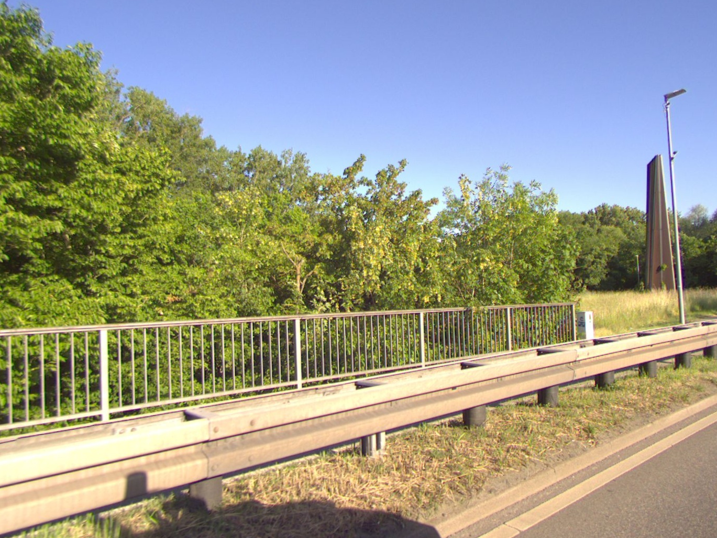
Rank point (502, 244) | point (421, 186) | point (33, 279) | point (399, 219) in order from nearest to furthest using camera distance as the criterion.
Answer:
point (33, 279)
point (502, 244)
point (421, 186)
point (399, 219)

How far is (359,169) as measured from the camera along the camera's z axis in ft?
51.4

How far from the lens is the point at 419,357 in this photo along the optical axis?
9918 millimetres

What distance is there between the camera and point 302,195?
48.2ft

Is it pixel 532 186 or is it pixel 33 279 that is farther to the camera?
pixel 532 186

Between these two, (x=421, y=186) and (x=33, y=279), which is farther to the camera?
(x=421, y=186)

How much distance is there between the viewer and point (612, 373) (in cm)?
816

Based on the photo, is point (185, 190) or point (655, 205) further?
point (185, 190)

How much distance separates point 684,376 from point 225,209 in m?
10.7

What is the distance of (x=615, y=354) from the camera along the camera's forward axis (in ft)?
19.7

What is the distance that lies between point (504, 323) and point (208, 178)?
230 feet

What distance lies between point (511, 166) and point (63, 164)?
28.8 ft

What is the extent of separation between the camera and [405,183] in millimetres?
14303

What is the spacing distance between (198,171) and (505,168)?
66.1m

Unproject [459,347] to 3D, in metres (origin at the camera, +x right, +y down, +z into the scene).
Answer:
(1.89, 1.42, 9.94)

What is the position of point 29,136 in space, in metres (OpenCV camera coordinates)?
(-4.95, -1.91, 7.51)

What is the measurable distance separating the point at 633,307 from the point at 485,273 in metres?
20.1

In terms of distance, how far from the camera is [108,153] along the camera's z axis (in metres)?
12.0

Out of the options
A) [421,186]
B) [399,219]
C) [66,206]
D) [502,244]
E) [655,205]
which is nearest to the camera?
[66,206]

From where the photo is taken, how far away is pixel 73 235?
10.8 meters

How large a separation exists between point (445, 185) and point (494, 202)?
157 centimetres

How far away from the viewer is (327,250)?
1461 cm

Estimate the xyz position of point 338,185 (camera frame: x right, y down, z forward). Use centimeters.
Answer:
(-61, -238, 1547)
